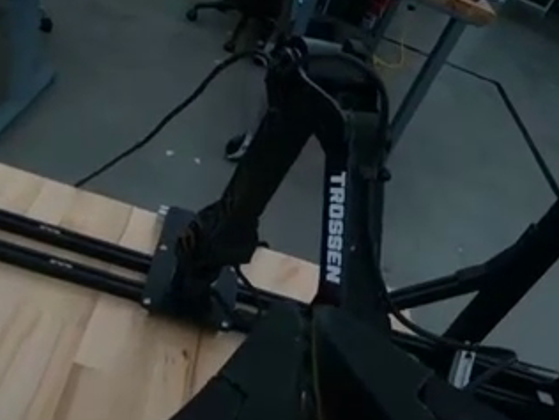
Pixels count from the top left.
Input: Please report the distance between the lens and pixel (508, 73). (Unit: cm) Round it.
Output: Pixel (508, 73) sits 517cm from the camera.
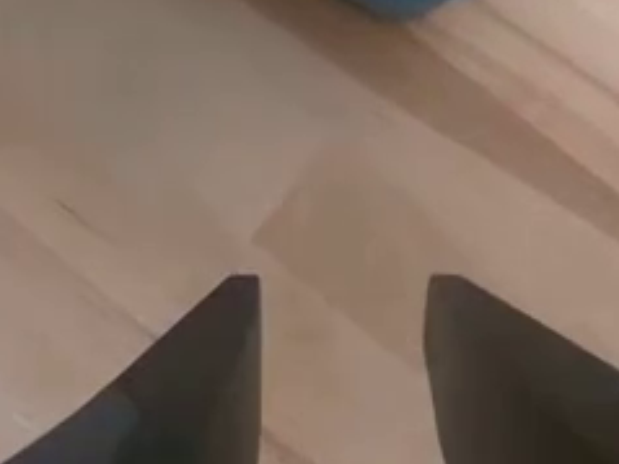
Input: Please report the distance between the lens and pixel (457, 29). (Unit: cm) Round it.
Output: Pixel (457, 29) sits 30cm from the camera.
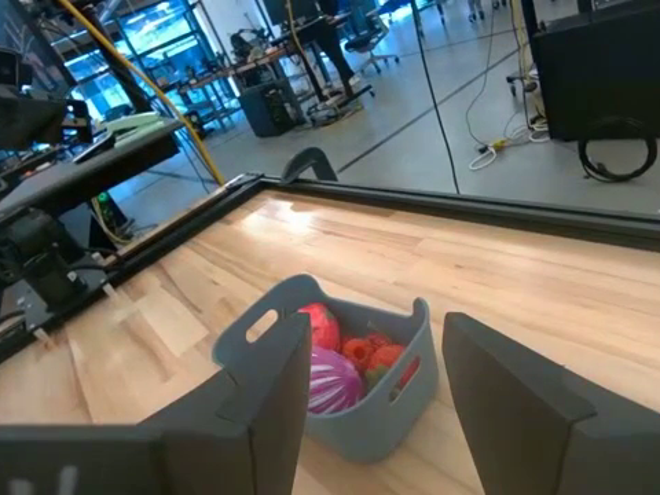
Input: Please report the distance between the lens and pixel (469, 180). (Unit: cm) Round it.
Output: Pixel (469, 180) sits 232cm from the camera.
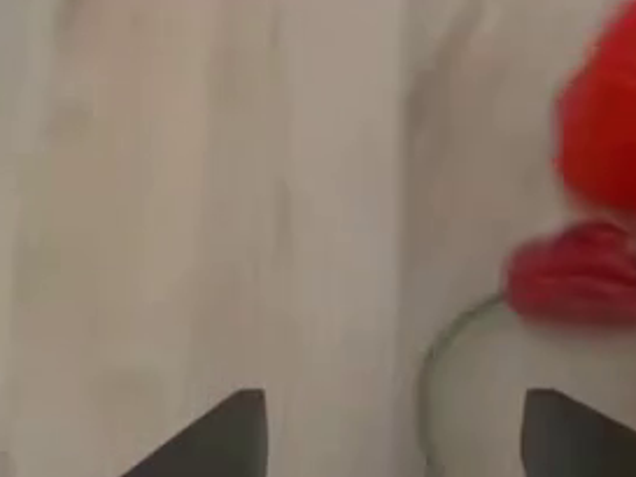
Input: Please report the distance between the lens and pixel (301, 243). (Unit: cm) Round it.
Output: Pixel (301, 243) sits 16cm from the camera.
